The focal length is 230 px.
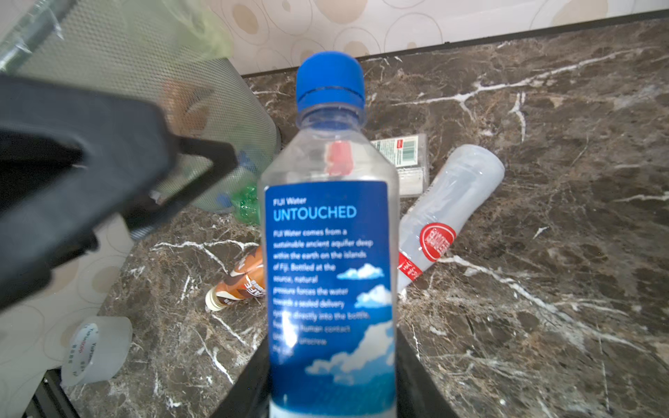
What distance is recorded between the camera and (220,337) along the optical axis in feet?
1.130

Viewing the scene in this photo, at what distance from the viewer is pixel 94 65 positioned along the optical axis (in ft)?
0.661

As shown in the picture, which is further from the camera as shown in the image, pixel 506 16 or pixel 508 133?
pixel 506 16

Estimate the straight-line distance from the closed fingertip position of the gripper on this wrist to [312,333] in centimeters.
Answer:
3.3

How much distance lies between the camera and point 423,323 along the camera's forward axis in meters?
0.251

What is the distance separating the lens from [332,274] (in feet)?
0.224

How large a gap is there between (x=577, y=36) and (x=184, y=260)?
26.67 inches

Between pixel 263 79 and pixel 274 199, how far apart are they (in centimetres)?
58.1

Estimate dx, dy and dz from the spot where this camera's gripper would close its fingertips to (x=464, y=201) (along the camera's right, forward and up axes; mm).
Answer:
(128, 134, 56)

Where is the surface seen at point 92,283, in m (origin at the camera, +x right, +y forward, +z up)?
(-0.533, 0.518, -0.157)

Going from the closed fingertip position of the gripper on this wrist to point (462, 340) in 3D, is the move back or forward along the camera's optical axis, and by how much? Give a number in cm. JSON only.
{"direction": "forward", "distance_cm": 13.7}

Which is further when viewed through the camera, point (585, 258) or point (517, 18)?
point (517, 18)

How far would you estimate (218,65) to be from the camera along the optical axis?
310 millimetres

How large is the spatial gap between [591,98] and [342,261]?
0.377m

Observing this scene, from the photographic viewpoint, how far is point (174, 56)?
24.8cm

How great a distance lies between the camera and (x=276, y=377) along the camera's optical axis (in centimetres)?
7.1

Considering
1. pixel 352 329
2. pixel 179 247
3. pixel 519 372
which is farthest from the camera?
pixel 179 247

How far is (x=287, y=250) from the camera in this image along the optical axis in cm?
7.2

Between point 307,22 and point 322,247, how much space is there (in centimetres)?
52.9

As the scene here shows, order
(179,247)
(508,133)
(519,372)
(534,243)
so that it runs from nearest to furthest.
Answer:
1. (519,372)
2. (534,243)
3. (508,133)
4. (179,247)

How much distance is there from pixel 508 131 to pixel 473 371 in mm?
258

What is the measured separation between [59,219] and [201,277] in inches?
16.17

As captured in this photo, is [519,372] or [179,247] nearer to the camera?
[519,372]

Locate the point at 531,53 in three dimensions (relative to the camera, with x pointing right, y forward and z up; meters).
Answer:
(0.268, 0.316, 0.194)

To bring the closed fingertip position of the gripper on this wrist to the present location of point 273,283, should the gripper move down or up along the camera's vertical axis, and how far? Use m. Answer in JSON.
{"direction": "up", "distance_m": 0.028}

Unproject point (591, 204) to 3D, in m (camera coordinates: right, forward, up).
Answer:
(0.257, 0.231, 0.002)

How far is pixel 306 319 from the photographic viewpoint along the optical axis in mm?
68
